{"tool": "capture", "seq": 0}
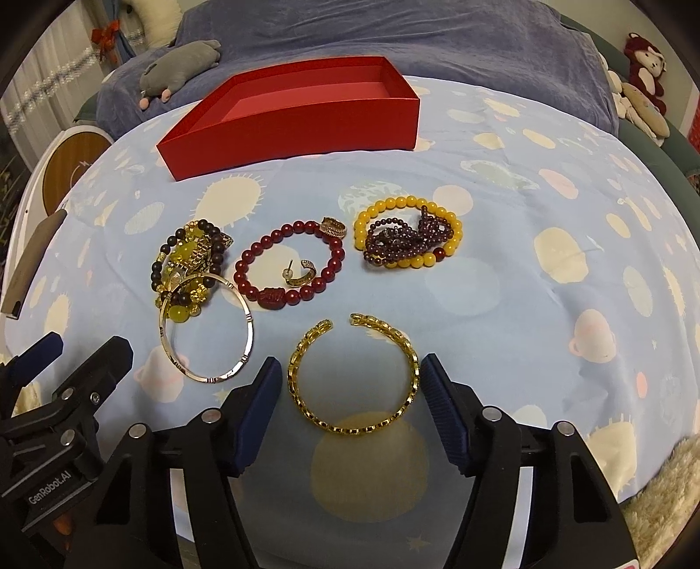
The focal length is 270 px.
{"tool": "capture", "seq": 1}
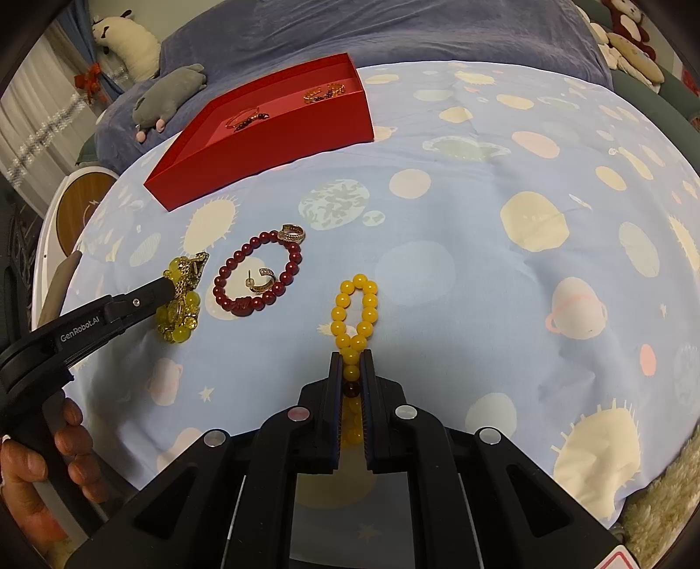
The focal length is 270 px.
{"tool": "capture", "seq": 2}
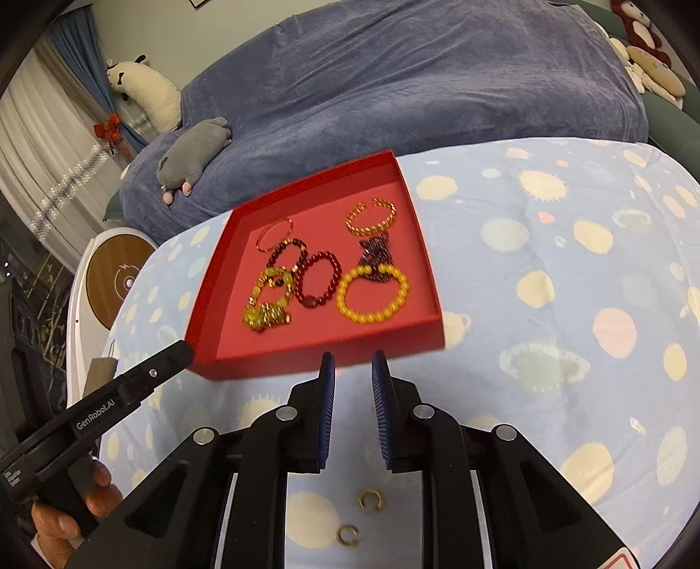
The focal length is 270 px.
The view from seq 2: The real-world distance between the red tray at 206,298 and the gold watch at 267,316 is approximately 86 millimetres.
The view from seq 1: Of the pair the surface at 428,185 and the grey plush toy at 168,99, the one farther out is the grey plush toy at 168,99.
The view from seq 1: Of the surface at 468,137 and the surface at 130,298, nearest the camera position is the surface at 130,298.
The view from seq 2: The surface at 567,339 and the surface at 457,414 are 102 millimetres apart.
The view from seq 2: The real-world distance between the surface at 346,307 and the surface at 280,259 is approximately 130 millimetres.
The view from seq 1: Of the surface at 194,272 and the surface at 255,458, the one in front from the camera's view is the surface at 255,458.
